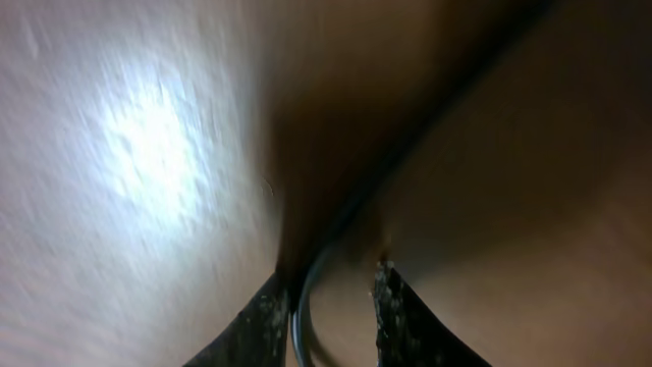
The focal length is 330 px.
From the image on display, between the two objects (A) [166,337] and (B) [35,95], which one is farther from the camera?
(A) [166,337]

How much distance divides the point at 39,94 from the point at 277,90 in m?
0.05

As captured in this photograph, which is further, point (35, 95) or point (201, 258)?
point (201, 258)

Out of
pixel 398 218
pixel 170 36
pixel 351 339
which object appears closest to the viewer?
pixel 170 36

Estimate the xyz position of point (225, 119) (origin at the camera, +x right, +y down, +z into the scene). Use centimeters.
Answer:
(-2.1, -1.3, 7.1)

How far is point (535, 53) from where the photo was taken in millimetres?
68

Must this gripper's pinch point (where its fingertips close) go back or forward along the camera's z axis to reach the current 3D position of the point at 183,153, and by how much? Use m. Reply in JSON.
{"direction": "back", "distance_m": 0.021}

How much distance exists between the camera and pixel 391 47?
2.60 inches

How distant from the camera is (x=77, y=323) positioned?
9.8 cm

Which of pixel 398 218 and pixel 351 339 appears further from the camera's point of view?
pixel 351 339

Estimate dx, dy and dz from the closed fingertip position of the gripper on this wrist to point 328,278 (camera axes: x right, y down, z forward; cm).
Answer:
(0.2, -0.7, 0.0)

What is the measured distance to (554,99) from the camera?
7.3 centimetres

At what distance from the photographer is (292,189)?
8.0 centimetres

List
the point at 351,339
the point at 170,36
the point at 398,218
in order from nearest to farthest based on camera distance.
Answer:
the point at 170,36, the point at 398,218, the point at 351,339

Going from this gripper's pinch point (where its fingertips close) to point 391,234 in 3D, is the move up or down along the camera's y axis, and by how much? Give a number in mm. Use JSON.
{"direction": "up", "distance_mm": 21}

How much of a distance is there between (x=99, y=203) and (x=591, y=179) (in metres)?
0.12

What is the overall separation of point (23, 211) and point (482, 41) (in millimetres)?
111

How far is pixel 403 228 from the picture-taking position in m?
0.09

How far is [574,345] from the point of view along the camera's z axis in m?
0.12

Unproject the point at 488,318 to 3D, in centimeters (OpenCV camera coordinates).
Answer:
(5.4, 4.5, 10.8)

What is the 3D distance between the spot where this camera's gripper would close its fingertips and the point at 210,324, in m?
0.04

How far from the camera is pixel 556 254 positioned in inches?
3.78

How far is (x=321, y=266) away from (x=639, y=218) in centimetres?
9.0

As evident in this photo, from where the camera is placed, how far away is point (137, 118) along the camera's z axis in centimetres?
7.0

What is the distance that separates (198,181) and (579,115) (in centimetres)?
9.0

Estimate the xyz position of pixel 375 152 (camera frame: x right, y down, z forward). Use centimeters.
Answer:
(1.2, -0.7, 7.7)

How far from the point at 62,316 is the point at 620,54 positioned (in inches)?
6.17
